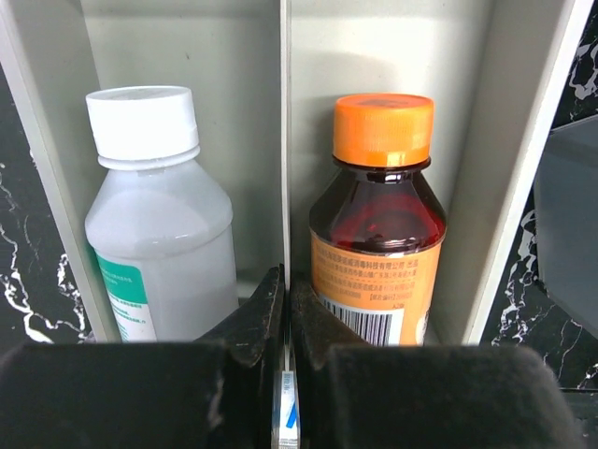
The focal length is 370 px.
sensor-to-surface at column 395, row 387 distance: 3 cm.
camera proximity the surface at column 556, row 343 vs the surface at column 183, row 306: The surface at column 183, row 306.
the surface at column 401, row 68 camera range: 12 cm.
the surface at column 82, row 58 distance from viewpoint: 12 cm.
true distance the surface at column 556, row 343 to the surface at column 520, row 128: 39 cm.
